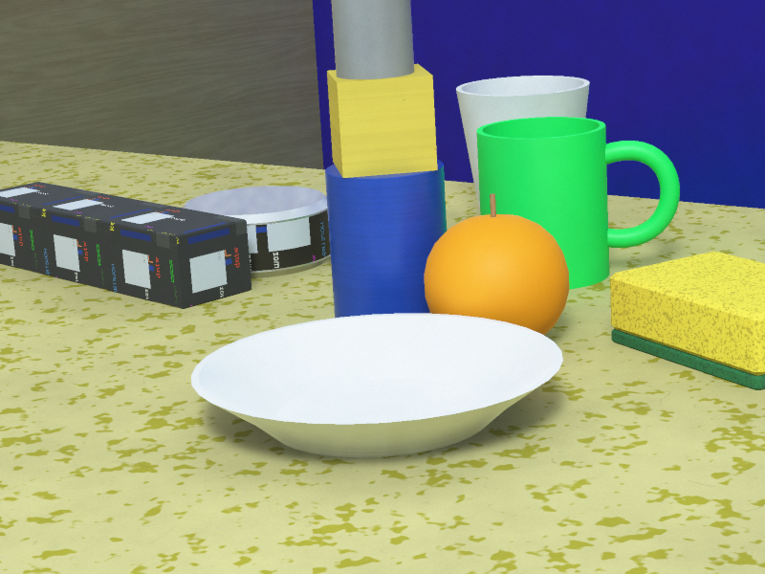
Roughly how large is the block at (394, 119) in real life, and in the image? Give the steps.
Real size ~ 4.8 cm
Endpoints: (331, 124), (434, 117)
Size in the image = sqrt((434 - 331)**2 + (124 - 117)**2) = 103 px
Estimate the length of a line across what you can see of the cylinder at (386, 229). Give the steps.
Real size ~ 6.5 cm
Endpoints: (384, 175), (391, 313)
Size in the image = sqrt((391 - 384)**2 + (313 - 175)**2) = 138 px
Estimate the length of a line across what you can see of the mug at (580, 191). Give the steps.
Real size ~ 9.9 cm
Endpoints: (497, 121), (643, 243)
Size in the image = sqrt((643 - 497)**2 + (243 - 121)**2) = 190 px
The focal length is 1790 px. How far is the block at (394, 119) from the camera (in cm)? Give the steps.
Depth = focal length * real size / size in the image = 1790 * 4.8 / 103 = 83.4 cm
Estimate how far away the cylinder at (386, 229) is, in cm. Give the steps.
Depth = focal length * real size / size in the image = 1790 * 6.5 / 138 = 84.3 cm
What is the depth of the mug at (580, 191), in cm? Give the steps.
Depth = focal length * real size / size in the image = 1790 * 9.9 / 190 = 93.3 cm
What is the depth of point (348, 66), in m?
0.811
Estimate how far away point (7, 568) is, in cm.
59.7
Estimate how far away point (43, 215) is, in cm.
98.6
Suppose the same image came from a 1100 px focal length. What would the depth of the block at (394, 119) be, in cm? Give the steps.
Depth = focal length * real size / size in the image = 1100 * 4.8 / 103 = 51.3 cm
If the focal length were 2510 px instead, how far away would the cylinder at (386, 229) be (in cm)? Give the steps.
Depth = focal length * real size / size in the image = 2510 * 6.5 / 138 = 118.2 cm
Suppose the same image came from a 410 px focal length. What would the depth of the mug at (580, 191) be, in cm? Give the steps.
Depth = focal length * real size / size in the image = 410 * 9.9 / 190 = 21.4 cm
